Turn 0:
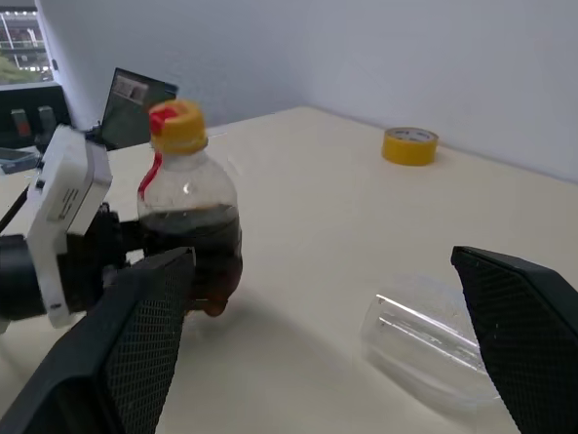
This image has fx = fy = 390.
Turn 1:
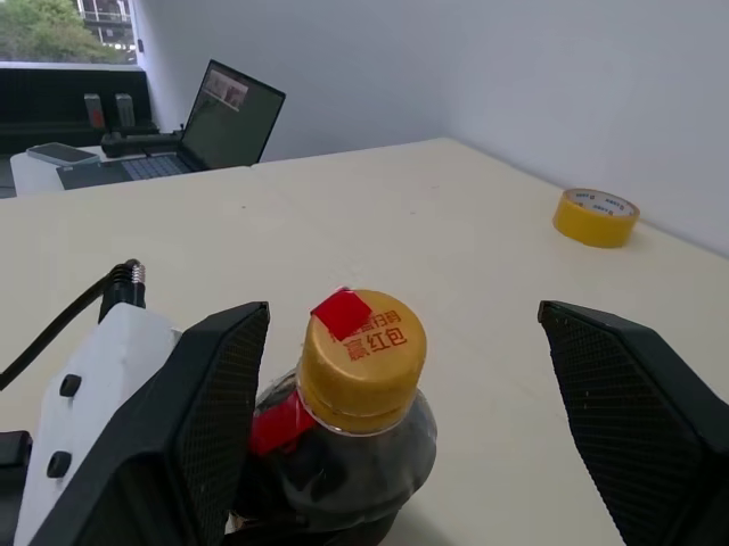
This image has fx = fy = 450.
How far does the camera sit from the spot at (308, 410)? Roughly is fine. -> about 12 centimetres
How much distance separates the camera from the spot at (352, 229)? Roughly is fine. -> about 48 centimetres
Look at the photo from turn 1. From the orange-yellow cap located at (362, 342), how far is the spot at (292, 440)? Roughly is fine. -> about 4 centimetres
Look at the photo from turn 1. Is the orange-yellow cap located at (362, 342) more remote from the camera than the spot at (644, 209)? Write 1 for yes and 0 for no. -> 0
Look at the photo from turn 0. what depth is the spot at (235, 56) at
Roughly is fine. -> about 94 centimetres
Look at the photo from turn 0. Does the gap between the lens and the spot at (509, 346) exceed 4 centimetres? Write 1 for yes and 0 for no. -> 1
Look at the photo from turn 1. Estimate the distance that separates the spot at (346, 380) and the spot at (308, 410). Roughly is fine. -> about 2 centimetres
